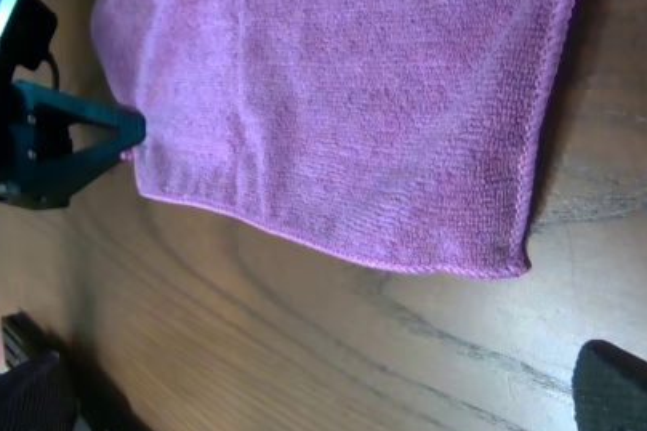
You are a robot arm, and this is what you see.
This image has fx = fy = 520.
<question>How far apart are the fingertips and the purple cloth near (x=327, y=40)? [mm] Tell me briefly.</question>
<answer>144 millimetres in a straight line.</answer>
